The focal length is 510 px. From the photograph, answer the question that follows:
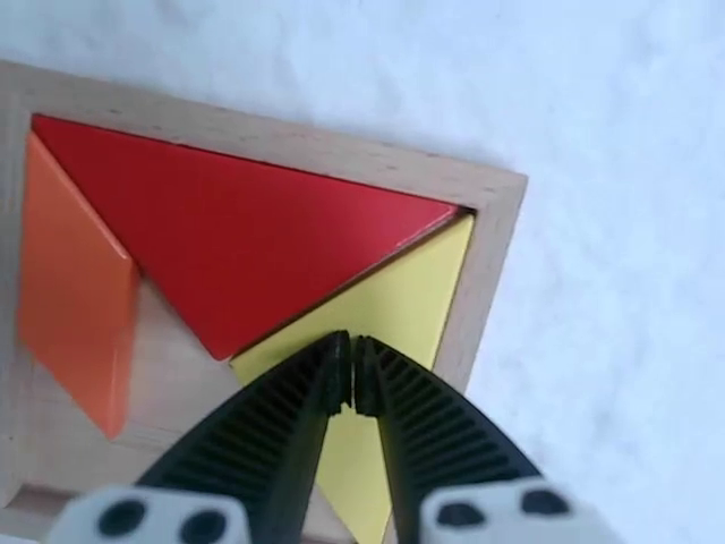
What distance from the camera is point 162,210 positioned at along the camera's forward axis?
11.2cm

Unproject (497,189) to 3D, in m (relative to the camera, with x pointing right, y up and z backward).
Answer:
(0.027, 0.018, -0.112)

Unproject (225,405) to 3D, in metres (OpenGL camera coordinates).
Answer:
(-0.028, -0.025, -0.098)

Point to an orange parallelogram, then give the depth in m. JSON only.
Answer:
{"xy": [74, 299], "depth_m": 0.117}

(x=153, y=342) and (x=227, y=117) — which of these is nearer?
(x=227, y=117)

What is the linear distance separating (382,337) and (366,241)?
0.91 inches

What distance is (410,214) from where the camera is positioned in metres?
0.112

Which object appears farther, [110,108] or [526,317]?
[526,317]

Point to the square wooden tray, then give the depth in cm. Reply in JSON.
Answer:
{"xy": [499, 227], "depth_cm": 11.4}

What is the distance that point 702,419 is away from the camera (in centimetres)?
13.7

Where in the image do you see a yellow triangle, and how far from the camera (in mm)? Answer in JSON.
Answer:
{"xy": [397, 299], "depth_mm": 117}

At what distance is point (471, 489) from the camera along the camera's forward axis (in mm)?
76

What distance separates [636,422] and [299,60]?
0.406ft

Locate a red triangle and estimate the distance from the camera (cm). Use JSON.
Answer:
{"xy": [250, 243], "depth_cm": 11.4}

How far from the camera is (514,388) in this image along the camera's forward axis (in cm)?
13.3

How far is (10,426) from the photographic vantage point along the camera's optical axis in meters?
0.132

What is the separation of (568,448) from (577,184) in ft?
0.231

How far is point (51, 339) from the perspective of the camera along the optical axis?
0.394ft

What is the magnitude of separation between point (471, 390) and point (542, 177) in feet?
0.185

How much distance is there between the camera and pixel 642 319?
12.9 cm

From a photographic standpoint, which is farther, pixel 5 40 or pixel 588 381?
pixel 588 381
